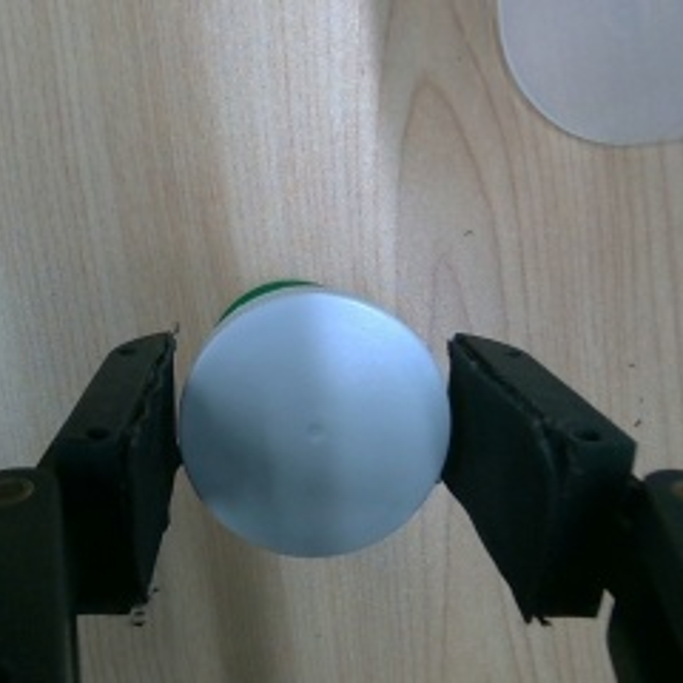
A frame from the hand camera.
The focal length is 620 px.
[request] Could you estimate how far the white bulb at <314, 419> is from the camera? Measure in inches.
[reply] 3.3 inches
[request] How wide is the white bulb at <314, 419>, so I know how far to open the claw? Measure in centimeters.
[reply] 3.7 centimeters
